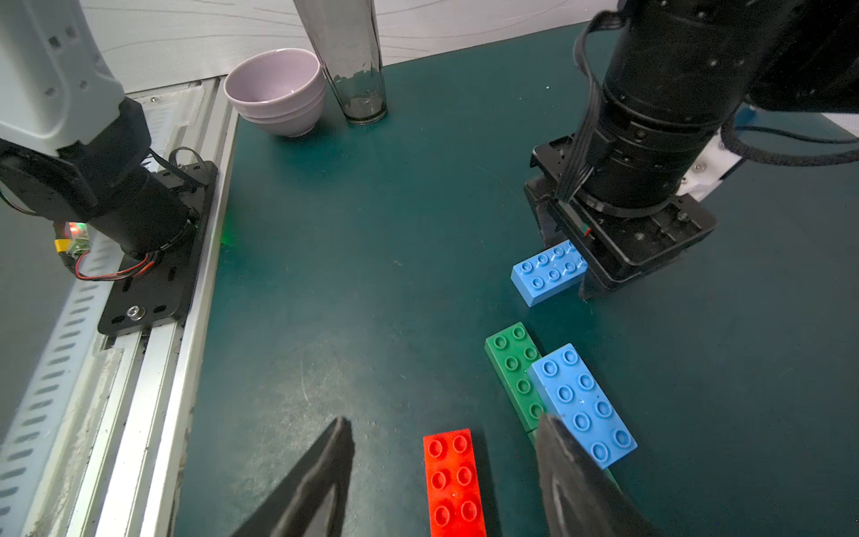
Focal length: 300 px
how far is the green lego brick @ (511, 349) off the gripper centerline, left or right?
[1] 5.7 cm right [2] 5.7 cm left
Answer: [1]
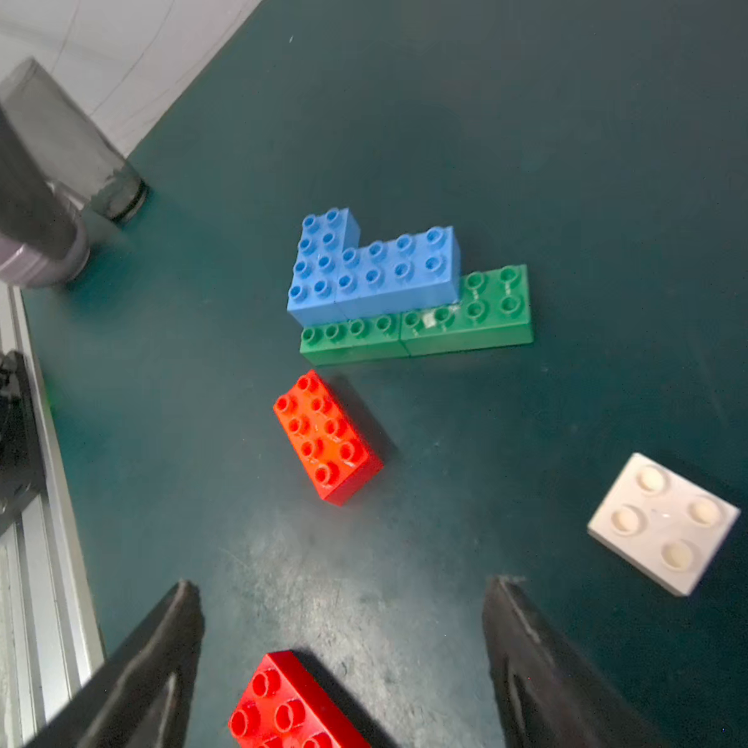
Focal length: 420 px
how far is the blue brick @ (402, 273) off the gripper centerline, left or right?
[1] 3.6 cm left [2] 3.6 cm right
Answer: [2]
